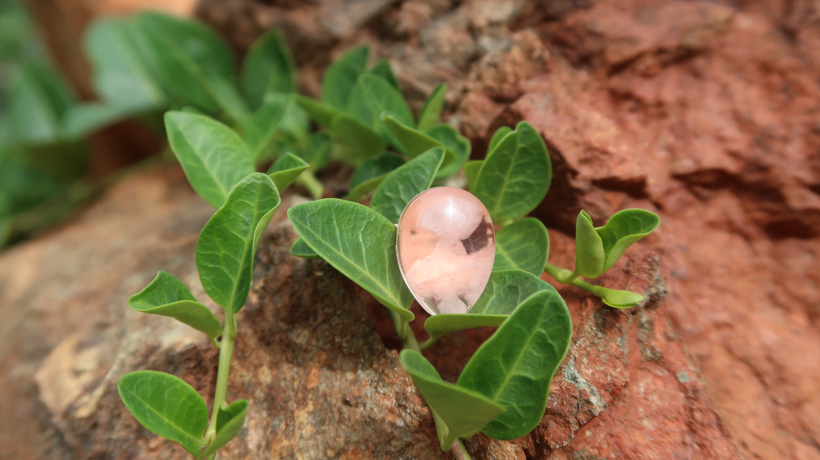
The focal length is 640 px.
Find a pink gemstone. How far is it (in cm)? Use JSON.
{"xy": [445, 249], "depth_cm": 10.4}
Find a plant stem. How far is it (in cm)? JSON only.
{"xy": [221, 372], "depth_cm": 11.9}
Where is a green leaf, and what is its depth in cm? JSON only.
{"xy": [521, 364], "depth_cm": 9.8}
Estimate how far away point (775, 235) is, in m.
0.152
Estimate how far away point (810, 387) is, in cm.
13.3
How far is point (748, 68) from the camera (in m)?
0.163
